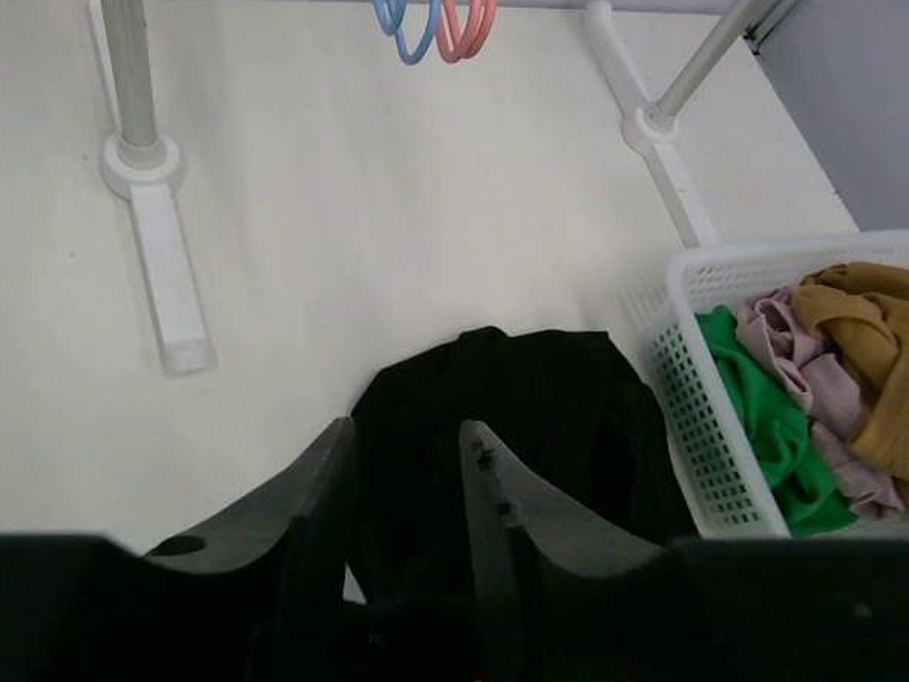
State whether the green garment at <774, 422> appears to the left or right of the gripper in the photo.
right
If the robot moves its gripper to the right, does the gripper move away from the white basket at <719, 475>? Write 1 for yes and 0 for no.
0
